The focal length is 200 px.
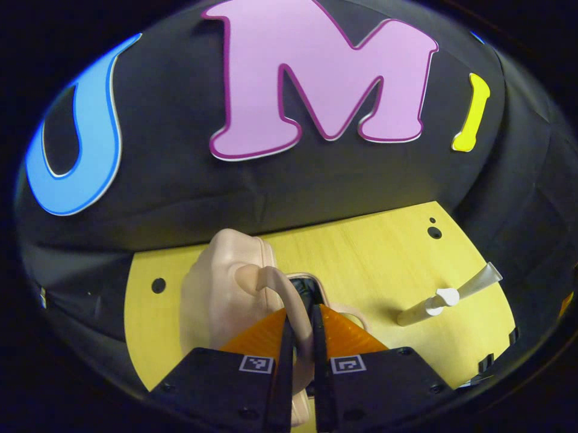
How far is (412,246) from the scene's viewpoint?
45.8cm

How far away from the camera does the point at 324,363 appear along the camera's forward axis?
64 mm

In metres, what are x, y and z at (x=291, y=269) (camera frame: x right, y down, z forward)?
(0.005, 0.140, 0.436)

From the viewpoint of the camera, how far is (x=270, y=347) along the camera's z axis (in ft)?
0.260

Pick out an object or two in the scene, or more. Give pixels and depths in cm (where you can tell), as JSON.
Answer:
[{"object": "pale tube", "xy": [481, 279]}, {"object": "yellow wooden table", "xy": [366, 259], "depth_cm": 44.2}, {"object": "pale pink suitcase", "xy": [221, 282]}, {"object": "white cap", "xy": [422, 310], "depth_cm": 23.8}]

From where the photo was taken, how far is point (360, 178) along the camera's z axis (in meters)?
0.385

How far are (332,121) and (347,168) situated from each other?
12.4cm

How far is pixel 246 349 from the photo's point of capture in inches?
3.02

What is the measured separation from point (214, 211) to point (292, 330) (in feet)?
1.086

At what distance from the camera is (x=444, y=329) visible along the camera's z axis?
0.859 ft

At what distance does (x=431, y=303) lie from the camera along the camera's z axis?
0.741 ft

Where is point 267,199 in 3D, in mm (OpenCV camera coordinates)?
(-44, -39, 387)

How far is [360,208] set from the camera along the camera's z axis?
486mm

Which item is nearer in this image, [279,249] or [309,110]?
[309,110]

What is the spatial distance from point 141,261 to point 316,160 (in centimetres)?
55.7

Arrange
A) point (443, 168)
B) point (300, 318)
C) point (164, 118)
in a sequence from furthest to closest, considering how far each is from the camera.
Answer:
point (443, 168)
point (164, 118)
point (300, 318)

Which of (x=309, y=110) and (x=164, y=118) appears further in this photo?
(x=309, y=110)

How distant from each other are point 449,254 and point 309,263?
43.3 cm
